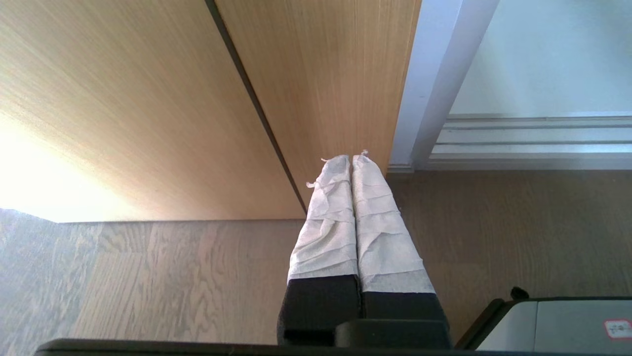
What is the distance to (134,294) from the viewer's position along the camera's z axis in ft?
2.40

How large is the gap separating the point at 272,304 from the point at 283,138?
1.391 feet

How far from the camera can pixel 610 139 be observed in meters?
0.69

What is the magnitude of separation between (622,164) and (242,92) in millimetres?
858

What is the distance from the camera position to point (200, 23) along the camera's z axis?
25.6 cm

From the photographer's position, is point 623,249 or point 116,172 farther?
point 623,249

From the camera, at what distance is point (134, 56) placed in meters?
0.29

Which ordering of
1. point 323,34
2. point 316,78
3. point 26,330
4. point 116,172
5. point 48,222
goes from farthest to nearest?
point 48,222 → point 26,330 → point 116,172 → point 316,78 → point 323,34

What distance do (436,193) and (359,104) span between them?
47.9 cm

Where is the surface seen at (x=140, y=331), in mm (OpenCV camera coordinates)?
(-387, 330, 698)

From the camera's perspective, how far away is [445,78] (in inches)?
19.08

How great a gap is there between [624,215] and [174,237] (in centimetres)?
102.2

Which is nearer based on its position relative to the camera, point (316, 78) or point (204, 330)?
point (316, 78)

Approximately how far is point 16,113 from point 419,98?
0.54 meters

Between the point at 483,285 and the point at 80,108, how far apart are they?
0.75 meters

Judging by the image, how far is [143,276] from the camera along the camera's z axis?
746 mm

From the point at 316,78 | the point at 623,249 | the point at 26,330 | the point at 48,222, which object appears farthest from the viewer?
the point at 48,222

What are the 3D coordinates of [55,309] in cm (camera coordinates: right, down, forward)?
(-61.1, 30.2, 74.2)

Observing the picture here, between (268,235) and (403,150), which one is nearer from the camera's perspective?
(403,150)

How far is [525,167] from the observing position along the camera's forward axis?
2.452ft

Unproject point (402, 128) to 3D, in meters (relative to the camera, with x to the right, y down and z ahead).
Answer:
(0.161, -0.098, 0.599)

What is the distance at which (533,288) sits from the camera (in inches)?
25.62

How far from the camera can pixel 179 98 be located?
1.127 feet
